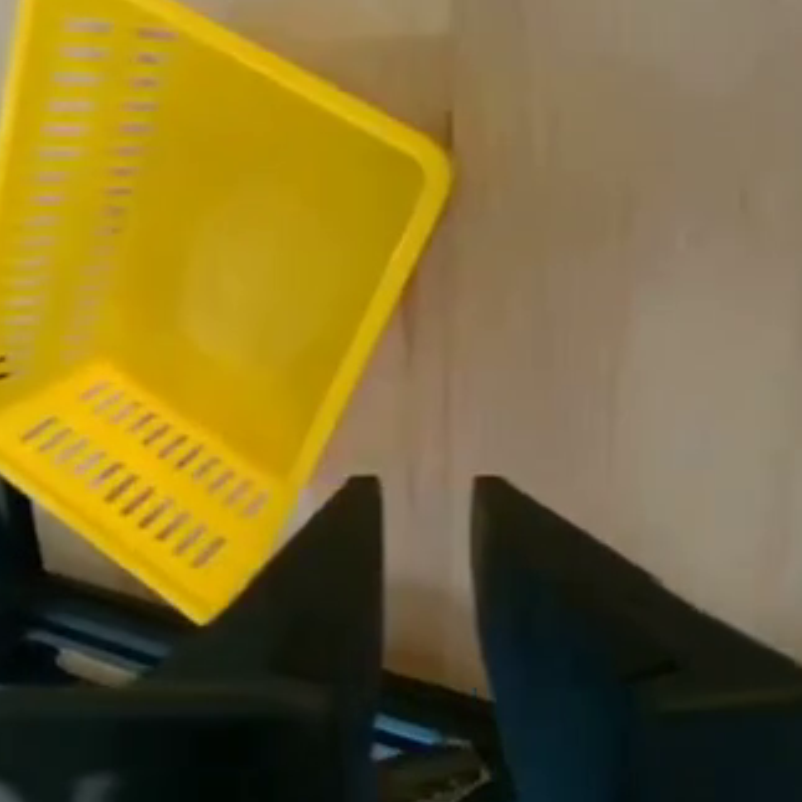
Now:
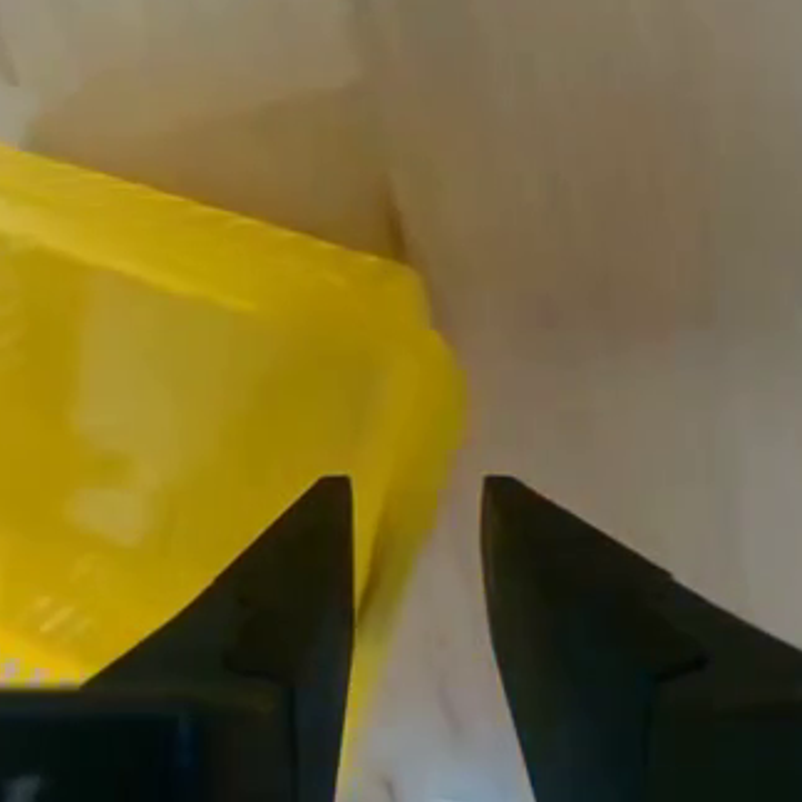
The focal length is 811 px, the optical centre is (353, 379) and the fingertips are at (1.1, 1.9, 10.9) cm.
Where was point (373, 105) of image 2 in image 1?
[455, 49]
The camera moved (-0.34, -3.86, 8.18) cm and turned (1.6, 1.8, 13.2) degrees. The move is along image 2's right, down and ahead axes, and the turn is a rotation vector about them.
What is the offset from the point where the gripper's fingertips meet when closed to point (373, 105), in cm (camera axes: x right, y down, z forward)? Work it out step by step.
Same point in image 1: (455, 49)
Lens distortion: small
With the camera's turn undone = (455, 49) rotated by (-1.6, -1.8, -13.2) degrees = (354, 64)
Parallax in y = 64 - 105 = -41 px
Pixels from centre = 64 - 379 = -315 px
Depth = (focal length * move down - pixels from centre * move ahead) / parallax = (811 * (-3.86) - (-315) * 8.18) / (-41) = (-3130.46 - (-2576.7)) / (-41) = -553.76 / (-41) = 13.5 cm
Right of the camera = (x - centre x) * depth / focal length = (373 - 353) * 13.5 / 811 = 0.3 cm
Down from the camera = (y - centre y) * depth / focal length = (105 - 379) * 13.5 / 811 = -4.6 cm
From the fingertips = (right, down, depth) - fingertips = (0.3, -4.6, 13.5) - (1.1, 1.9, 10.9) = (-0.8, -6.5, 2.6) cm
Between the fingers? no
